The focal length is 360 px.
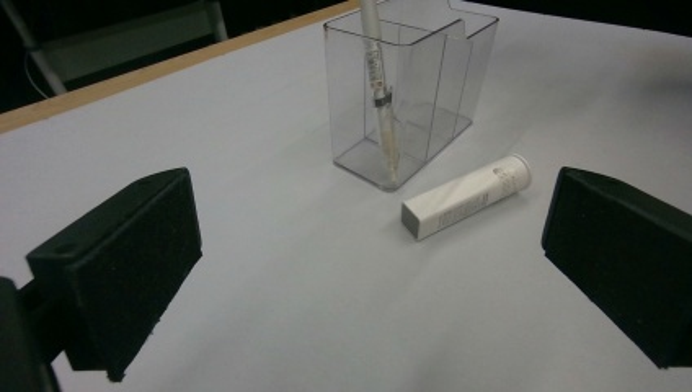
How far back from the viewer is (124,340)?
6.4cm

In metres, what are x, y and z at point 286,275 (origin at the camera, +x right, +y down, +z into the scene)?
(-0.034, 0.045, 0.203)

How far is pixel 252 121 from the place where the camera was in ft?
1.086

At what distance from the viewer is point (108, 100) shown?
368 mm

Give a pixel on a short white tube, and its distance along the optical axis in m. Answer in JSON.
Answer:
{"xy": [465, 198], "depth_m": 0.217}

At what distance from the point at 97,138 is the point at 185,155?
9.6 cm

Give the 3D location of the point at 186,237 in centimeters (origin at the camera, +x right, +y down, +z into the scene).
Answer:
(-3.7, 1.0, 8.2)

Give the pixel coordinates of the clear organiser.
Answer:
(413,90)

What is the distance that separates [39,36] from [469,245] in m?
1.726

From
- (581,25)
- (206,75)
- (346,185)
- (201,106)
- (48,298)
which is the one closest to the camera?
(48,298)

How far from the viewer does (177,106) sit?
1.167 feet

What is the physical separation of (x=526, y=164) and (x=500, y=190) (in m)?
0.027

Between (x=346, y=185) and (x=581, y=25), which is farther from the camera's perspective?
(x=581, y=25)

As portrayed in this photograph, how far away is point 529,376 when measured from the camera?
15.8 centimetres

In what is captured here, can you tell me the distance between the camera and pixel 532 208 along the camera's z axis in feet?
0.774

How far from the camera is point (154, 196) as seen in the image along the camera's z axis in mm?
73

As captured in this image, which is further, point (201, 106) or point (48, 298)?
point (201, 106)

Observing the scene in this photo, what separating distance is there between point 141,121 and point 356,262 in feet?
0.861

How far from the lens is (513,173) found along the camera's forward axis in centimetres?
22.8
